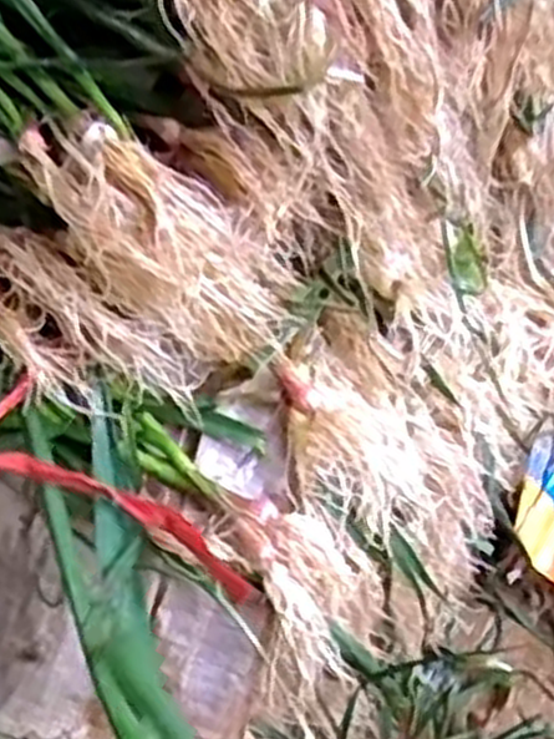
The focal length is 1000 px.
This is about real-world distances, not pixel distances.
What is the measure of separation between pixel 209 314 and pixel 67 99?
0.136 m

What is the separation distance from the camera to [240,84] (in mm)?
523

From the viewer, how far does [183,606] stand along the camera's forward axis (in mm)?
543

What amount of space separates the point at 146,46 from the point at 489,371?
0.303 m

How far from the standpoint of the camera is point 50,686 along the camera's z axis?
0.540 m

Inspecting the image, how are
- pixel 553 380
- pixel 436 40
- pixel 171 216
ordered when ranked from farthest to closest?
pixel 553 380
pixel 436 40
pixel 171 216

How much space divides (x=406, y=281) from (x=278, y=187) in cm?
10.4

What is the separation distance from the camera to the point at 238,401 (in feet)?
1.882

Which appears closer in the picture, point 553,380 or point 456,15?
point 456,15

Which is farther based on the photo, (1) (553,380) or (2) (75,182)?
(1) (553,380)

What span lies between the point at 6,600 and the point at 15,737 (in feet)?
0.248

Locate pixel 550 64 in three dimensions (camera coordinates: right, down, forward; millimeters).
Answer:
(174, -192, 643)

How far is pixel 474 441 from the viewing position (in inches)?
26.69

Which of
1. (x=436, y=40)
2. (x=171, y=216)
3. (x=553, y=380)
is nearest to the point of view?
(x=171, y=216)

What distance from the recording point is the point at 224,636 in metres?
0.547

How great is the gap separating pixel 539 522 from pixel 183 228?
0.493 meters

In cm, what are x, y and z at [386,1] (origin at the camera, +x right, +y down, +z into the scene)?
(5.8, -19.3, 54.5)

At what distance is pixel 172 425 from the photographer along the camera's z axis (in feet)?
1.868

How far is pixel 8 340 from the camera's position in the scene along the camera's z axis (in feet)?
1.786

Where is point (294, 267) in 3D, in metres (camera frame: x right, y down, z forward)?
(0.011, -0.063, 0.629)

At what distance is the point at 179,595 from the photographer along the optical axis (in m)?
0.543

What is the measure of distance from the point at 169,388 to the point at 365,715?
0.321 m

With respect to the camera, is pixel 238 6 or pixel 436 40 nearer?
pixel 238 6
